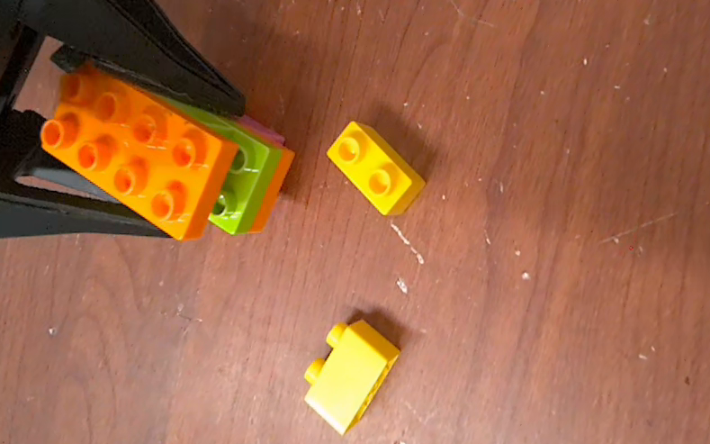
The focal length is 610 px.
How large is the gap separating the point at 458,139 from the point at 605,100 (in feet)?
0.17

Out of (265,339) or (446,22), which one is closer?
(446,22)

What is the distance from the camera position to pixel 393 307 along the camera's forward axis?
0.23 m

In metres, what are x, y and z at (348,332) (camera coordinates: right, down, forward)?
(-0.001, 0.036, 0.223)

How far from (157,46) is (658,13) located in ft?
0.55

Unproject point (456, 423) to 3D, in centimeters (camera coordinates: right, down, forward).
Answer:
(3.8, 6.7, 22.4)

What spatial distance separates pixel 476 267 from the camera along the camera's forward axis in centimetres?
21.8

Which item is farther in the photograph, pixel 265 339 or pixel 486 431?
pixel 265 339

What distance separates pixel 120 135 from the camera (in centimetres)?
20.6

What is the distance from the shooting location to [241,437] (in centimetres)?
25.9

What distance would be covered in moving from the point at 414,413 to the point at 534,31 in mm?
137

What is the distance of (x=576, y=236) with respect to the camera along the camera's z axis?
0.20 m

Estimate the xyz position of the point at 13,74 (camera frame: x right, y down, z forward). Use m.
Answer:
(-0.108, -0.045, 0.201)

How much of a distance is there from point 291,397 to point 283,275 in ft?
0.15

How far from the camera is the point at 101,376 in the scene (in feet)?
0.94

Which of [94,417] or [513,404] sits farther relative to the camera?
[94,417]

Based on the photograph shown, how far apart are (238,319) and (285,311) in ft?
0.07

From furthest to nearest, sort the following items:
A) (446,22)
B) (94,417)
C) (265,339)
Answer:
(94,417)
(265,339)
(446,22)

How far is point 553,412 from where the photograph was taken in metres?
0.21

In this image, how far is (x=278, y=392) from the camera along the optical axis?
252 millimetres

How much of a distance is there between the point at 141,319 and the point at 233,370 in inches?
1.95

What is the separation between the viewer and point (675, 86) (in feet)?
0.62

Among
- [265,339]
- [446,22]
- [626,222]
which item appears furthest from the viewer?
[265,339]
